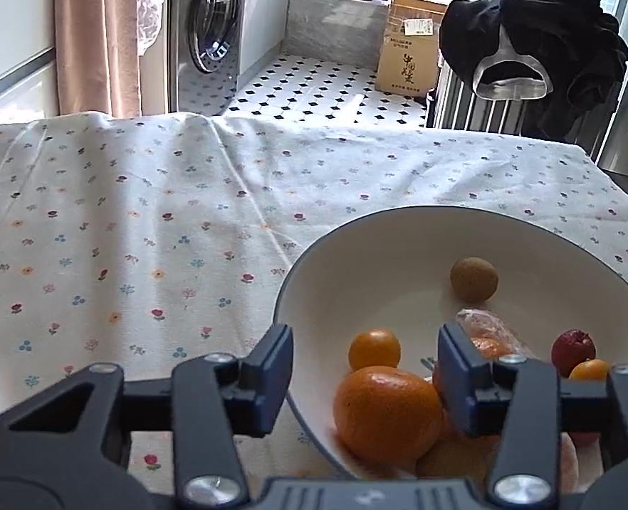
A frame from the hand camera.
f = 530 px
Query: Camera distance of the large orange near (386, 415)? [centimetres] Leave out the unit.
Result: 18.9
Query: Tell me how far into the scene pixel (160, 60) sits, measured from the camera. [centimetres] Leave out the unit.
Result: 151.1
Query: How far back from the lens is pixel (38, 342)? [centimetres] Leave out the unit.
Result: 25.0
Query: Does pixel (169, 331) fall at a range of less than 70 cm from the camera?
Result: Yep
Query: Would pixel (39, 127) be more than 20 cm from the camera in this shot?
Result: Yep
